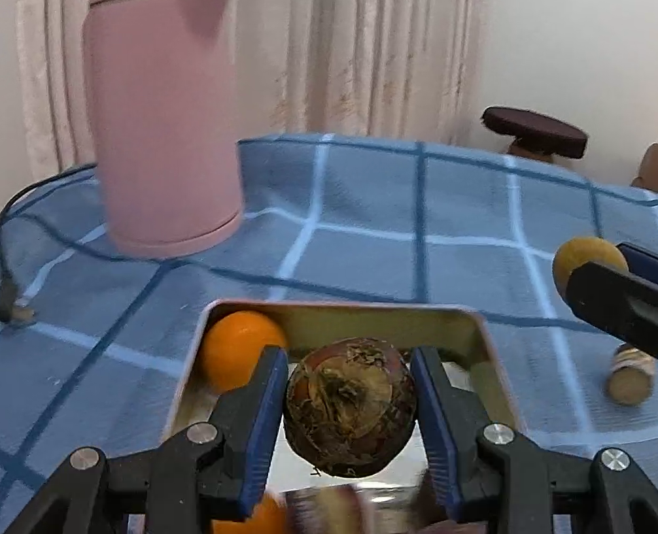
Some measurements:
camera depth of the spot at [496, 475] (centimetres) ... 6.9
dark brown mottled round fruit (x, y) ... [352, 408]
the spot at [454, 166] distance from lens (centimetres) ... 40.3
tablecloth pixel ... [375, 222]
